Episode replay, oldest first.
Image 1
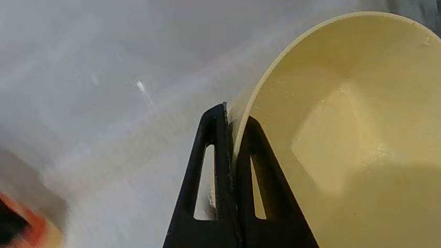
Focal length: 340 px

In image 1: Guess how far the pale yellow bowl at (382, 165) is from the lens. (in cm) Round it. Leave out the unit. 18
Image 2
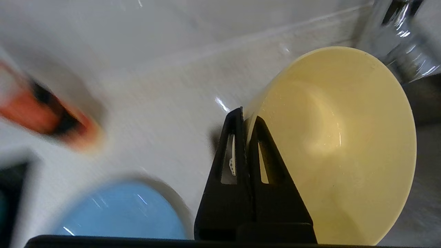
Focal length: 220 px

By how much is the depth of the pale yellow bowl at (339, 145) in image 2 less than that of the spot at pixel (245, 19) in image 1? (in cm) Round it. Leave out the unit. 17
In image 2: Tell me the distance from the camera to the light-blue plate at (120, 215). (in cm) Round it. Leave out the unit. 30
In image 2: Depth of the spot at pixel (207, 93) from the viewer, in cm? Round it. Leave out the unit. 37
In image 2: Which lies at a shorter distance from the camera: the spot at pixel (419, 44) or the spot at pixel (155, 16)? spot at pixel (419, 44)
